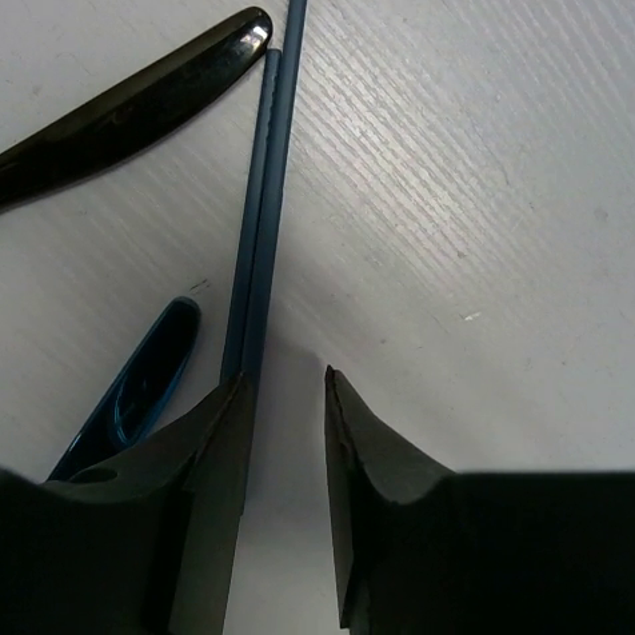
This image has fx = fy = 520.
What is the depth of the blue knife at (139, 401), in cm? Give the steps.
Physical size ≈ 1.7 cm
Endpoints: (112, 383), (159, 415)
Apparent size = √((159 − 112)² + (415 − 383)²) = 57 px
Depth = focal length × physical size / apparent size = 520 × 1.7 / 57 = 15.5 cm
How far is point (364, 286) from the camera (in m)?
0.157
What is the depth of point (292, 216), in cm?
15.1
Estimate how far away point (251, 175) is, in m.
0.146
